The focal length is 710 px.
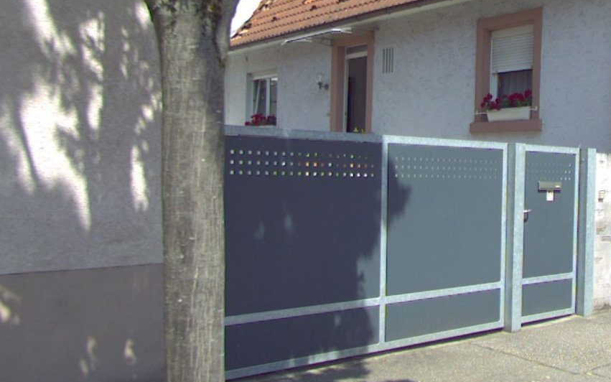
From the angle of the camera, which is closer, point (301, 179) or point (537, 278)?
point (301, 179)

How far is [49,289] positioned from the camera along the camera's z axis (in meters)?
4.20

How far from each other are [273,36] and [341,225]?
30.9 feet

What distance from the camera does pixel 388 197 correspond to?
5.69m

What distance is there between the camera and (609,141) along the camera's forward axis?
842 cm

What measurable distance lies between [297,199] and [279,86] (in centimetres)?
1000

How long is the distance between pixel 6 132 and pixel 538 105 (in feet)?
23.3

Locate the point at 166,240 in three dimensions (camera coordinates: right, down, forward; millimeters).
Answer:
(-840, 296, 4589)

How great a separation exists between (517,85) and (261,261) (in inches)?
250

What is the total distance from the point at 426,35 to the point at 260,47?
534 cm

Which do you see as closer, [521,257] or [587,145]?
[521,257]

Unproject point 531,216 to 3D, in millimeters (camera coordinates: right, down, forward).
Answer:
(2188, 239, 6678)

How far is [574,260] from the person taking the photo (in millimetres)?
7079

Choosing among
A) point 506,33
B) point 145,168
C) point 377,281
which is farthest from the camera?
point 506,33

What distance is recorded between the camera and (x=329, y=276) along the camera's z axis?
17.8ft

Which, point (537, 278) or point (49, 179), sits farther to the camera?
point (537, 278)

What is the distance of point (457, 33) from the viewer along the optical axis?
1061 centimetres

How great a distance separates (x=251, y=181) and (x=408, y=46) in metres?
7.24

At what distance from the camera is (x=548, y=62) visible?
9.17 metres

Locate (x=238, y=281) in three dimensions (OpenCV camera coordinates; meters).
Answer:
(-0.44, 0.59, 4.97)

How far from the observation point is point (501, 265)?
21.3 feet

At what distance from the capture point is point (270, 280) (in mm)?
5102

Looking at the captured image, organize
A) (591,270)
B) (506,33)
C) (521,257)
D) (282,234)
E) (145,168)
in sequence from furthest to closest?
(506,33) > (591,270) > (521,257) > (282,234) > (145,168)
